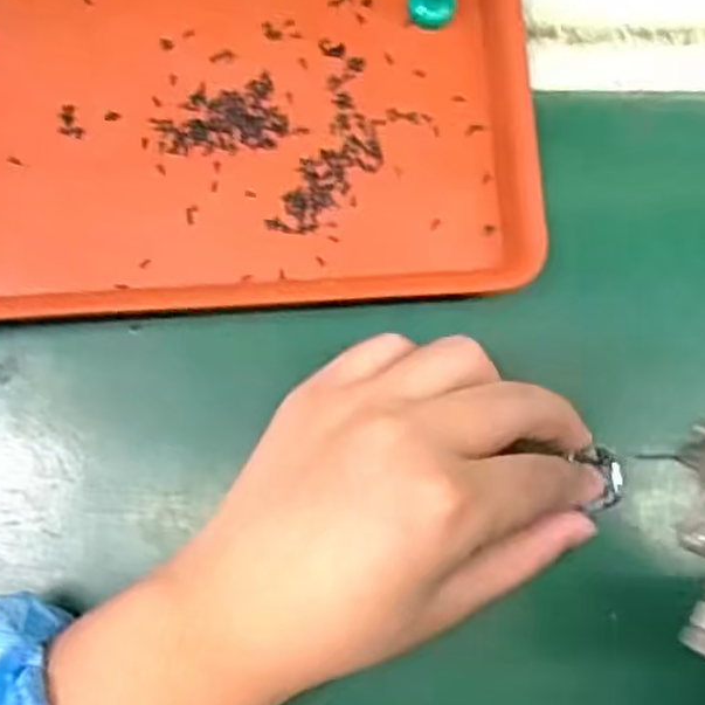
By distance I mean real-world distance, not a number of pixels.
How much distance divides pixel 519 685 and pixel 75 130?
0.267 meters

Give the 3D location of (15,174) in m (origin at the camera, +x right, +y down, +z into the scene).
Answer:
(-0.125, -0.066, 0.325)

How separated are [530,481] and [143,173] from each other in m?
0.183

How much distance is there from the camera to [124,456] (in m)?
0.314

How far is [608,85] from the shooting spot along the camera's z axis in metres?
0.345

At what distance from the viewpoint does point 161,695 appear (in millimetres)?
245

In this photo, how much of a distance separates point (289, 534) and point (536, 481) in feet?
0.258

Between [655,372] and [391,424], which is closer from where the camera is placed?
[391,424]

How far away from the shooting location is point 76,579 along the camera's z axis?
0.307 meters

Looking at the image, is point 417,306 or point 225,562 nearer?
point 225,562

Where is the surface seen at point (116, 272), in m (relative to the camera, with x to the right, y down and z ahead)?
(-0.087, -0.029, 0.320)

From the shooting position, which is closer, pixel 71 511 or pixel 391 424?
pixel 391 424

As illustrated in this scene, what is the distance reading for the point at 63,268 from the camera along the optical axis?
320mm

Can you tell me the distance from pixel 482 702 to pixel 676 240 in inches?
7.50

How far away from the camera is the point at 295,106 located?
1.103 ft

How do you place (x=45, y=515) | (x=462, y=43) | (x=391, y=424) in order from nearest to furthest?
(x=391, y=424) < (x=45, y=515) < (x=462, y=43)

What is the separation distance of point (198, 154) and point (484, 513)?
177mm

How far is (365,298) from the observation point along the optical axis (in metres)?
0.326

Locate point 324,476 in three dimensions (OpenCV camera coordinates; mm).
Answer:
(-8, 37, 252)

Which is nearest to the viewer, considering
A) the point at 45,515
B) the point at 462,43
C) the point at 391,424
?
the point at 391,424

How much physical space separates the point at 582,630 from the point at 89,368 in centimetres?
20.7

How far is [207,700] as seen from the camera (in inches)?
9.71

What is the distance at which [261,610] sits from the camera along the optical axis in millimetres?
249
